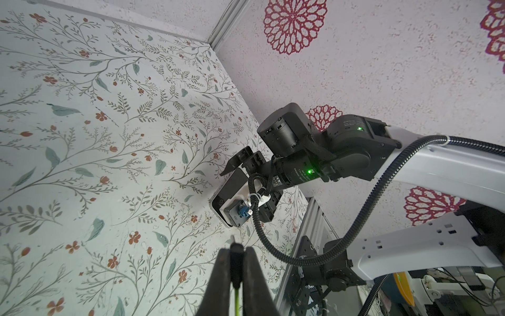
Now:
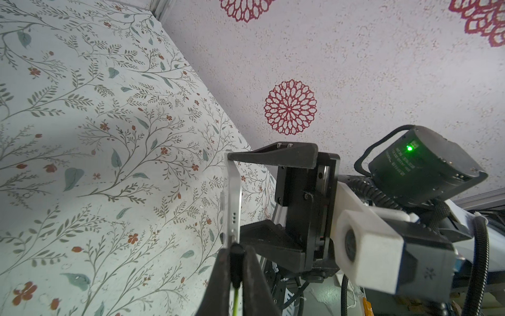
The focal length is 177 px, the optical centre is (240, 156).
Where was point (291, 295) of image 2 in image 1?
[312, 301]
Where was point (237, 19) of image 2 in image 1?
[281, 52]
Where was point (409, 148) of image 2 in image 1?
moved
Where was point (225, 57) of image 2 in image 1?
[266, 81]
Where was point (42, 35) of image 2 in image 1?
[145, 66]
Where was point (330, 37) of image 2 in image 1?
[365, 70]
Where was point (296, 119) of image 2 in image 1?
hidden
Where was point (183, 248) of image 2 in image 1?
[227, 235]
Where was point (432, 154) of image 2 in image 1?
moved
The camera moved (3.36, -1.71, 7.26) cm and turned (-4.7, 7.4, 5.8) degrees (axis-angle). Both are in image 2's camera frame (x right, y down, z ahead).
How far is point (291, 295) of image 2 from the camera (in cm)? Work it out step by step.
In image 1: (312, 301)
Lens distortion: small, but non-square pixels can throw off triangulation
Depth ≈ 40.7 cm
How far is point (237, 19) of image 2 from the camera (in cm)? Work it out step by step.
In image 1: (281, 52)
Lens distortion: small, but non-square pixels can throw off triangulation
Depth ≈ 54.6 cm
